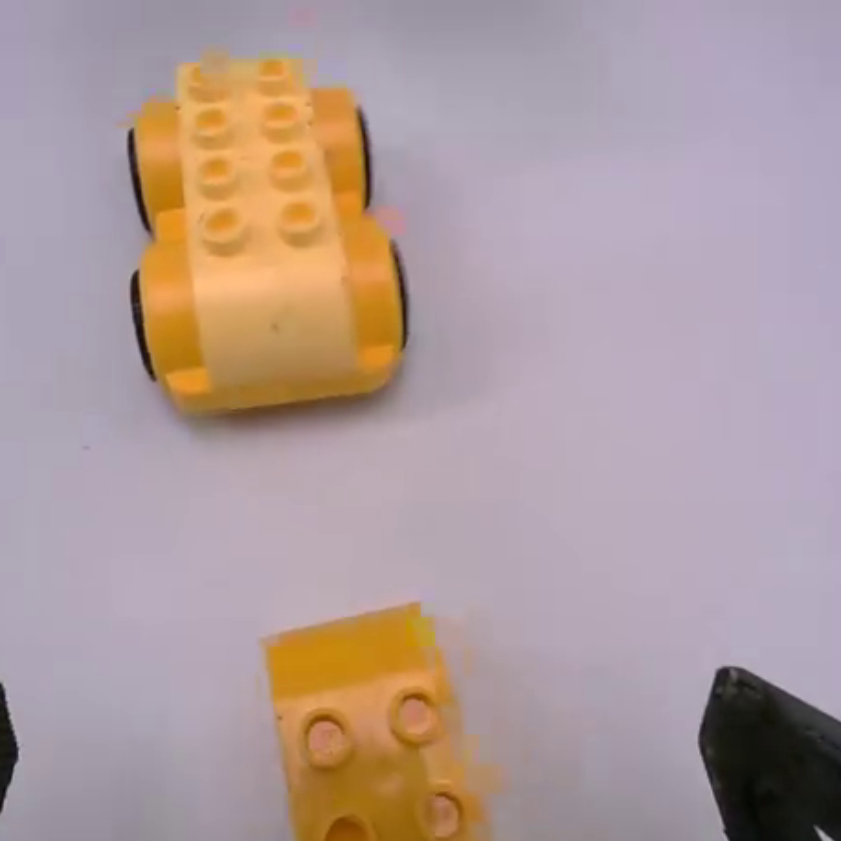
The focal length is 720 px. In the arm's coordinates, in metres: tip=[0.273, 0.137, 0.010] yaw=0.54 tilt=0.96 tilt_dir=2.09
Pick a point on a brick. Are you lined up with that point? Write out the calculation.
Brick: at (381, 742)
Going straight down, the gripper lands at: (351, 737)
Offset right in the image ≈ 0.004 m
Offset up in the image ≈ 0.000 m
Image right, in the arm's axes = (cos(yaw), sin(yaw)) = (cos(0.54), sin(0.54)) = (0.858, 0.514)
Image up, in the arm's axes = (-sin(yaw), cos(yaw)) = (-0.514, 0.858)
Move = offset right × image right + offset up × image up = 0.004 × (0.858, 0.514) + 0.000 × (-0.514, 0.858) = (0.003, 0.002) m
Target = tip + move = (0.273, 0.137) + (0.003, 0.002) = (0.276, 0.139) m
Length of the move = √(0.003² + 0.002²) = 0.004 m
Lined up (within 0.02 m)? 0.004 < 0.02, so yes
